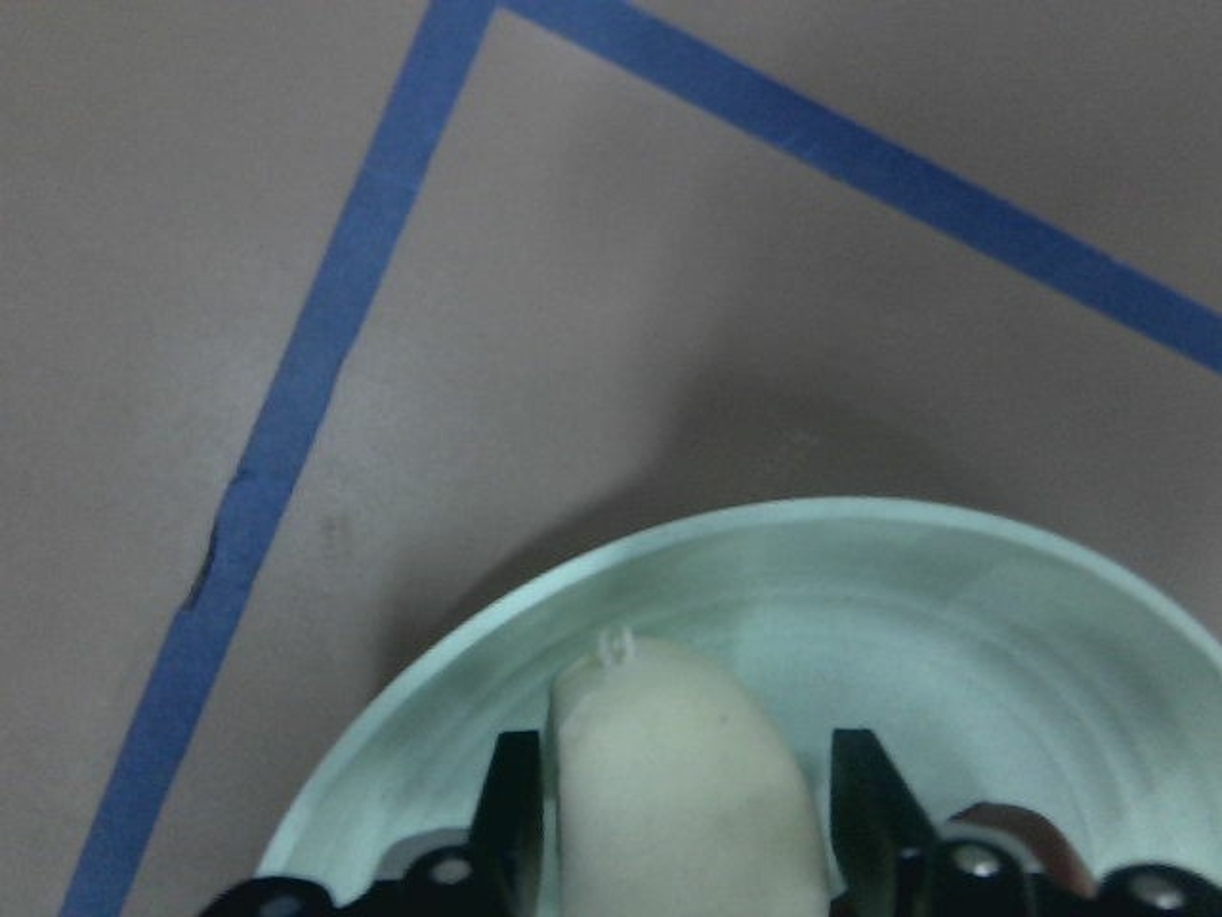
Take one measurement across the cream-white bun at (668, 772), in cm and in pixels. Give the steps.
Physical size ≈ 3.9 cm
Edge pixels: (554, 772), (802, 772)
Apparent size = 802 - 554 = 248 px
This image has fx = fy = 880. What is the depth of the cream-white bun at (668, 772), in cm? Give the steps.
Depth = focal length × physical size / apparent size = 880 × 3.9 / 248 = 13.8 cm
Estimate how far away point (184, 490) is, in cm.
15.0
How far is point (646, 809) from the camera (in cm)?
13.2
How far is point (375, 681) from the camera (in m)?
0.158
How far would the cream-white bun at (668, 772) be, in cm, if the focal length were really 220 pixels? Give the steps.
Depth = focal length × physical size / apparent size = 220 × 3.9 / 248 = 3.5 cm
